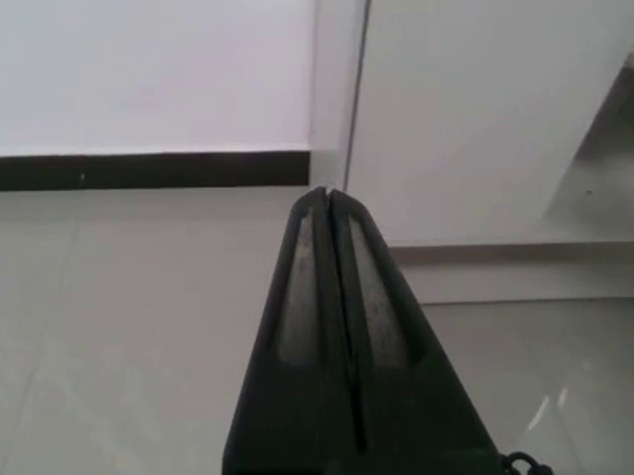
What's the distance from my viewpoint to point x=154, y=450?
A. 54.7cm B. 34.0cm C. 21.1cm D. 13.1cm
A. 54.7cm
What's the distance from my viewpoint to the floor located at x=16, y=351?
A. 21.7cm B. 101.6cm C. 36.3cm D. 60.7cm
D. 60.7cm
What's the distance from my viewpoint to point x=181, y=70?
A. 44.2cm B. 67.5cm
B. 67.5cm
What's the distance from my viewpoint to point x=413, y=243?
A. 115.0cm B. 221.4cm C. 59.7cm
C. 59.7cm
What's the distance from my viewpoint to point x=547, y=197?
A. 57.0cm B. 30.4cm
A. 57.0cm
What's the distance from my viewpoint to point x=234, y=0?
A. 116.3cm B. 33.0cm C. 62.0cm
C. 62.0cm
